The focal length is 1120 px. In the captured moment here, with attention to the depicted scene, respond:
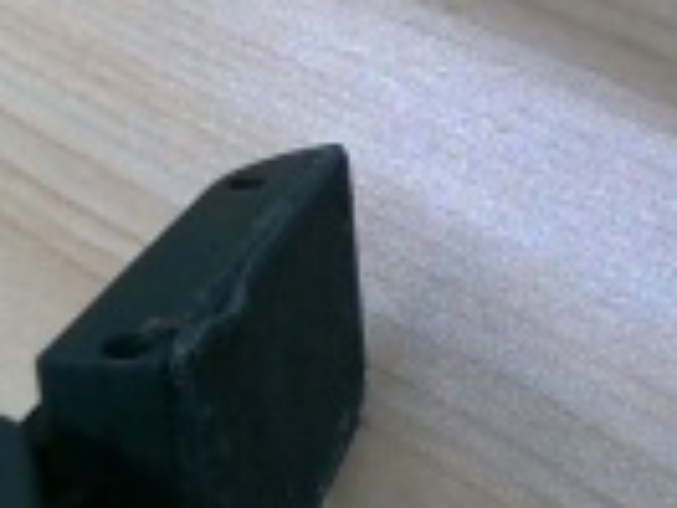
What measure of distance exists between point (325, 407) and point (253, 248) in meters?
0.017

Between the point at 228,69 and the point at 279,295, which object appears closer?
the point at 279,295

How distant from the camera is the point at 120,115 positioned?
0.128 m

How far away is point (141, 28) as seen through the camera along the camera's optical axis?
0.133m

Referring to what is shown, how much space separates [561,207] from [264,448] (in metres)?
0.046

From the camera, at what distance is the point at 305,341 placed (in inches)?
3.37

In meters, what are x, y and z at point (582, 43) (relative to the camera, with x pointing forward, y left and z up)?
(0.120, -0.026, 0.023)

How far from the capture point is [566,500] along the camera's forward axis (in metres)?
0.099

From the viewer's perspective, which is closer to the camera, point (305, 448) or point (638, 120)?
point (305, 448)

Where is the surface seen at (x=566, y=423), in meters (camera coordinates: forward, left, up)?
(0.102, -0.021, -0.016)

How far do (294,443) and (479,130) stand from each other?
0.151 feet

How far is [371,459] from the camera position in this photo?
105 millimetres

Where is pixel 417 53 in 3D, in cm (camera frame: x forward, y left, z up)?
(12.4, -0.9, 2.2)

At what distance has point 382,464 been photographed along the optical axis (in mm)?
105

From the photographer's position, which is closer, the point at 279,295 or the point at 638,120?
the point at 279,295

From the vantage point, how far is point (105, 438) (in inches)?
2.79

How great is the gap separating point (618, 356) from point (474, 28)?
42 millimetres

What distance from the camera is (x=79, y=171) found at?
12.6 cm

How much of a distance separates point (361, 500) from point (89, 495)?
3.7 centimetres

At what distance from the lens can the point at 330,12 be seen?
5.07 inches
